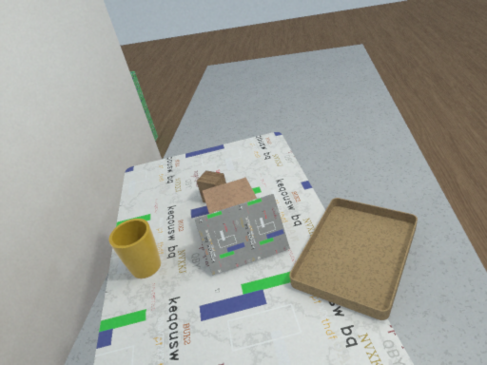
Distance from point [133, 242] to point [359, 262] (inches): 13 in
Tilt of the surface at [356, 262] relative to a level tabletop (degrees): 0°
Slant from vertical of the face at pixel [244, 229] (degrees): 33°
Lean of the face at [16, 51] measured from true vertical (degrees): 0°
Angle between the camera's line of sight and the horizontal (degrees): 36°
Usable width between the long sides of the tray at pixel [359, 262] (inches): 5 in
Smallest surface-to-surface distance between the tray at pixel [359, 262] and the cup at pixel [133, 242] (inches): 8 in
